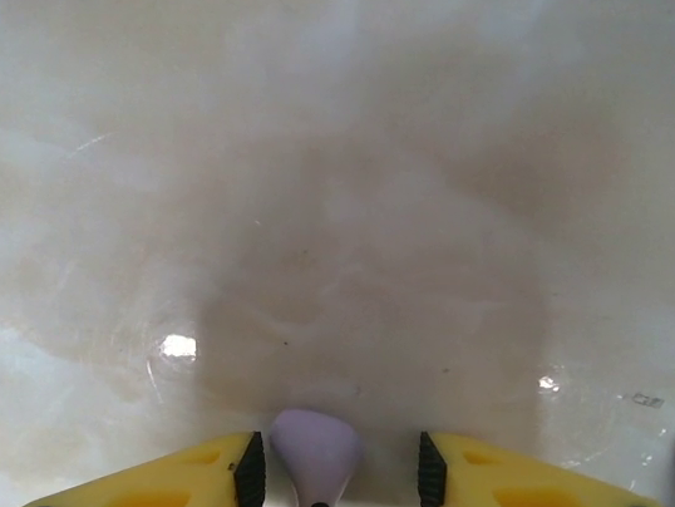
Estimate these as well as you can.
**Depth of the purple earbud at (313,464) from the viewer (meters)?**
0.088

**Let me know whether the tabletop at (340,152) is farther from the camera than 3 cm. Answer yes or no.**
Yes

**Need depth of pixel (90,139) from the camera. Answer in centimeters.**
8.2

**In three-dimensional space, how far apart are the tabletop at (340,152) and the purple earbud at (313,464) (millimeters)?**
55

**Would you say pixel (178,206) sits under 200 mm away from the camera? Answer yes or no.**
Yes

